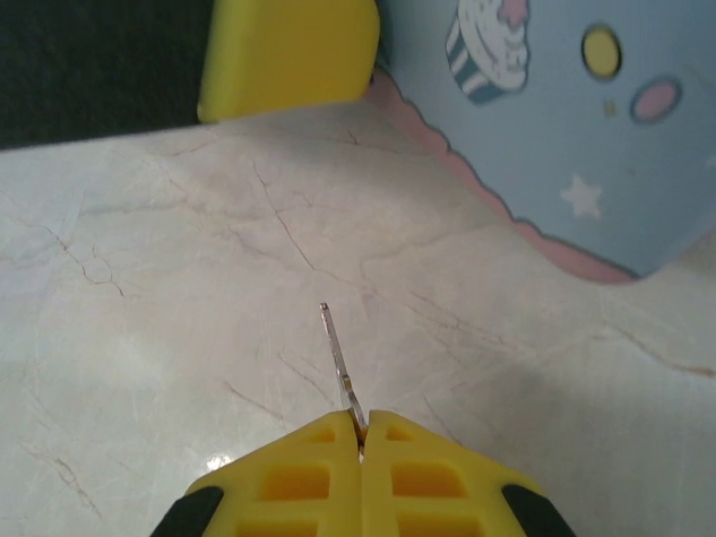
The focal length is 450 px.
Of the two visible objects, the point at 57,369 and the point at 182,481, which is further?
the point at 57,369

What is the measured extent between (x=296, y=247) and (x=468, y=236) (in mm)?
61

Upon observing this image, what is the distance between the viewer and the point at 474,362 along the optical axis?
0.411ft

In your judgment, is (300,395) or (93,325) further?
(93,325)

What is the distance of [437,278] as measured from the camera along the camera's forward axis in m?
0.138

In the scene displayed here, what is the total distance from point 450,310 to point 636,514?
65mm

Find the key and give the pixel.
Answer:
[339,362]

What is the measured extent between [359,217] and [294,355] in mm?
52

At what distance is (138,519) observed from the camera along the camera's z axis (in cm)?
14.5

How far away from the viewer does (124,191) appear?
0.207 metres

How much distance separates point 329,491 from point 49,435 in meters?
0.163

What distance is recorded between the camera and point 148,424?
0.157 metres

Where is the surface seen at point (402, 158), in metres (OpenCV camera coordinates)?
(0.016, -0.039, 0.158)

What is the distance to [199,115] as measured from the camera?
5.4 centimetres

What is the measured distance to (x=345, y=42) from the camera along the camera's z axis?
0.230 ft

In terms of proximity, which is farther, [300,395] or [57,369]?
[57,369]

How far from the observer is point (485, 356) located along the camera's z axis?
0.125 metres

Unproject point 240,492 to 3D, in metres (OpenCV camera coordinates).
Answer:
(-0.017, 0.032, 0.063)
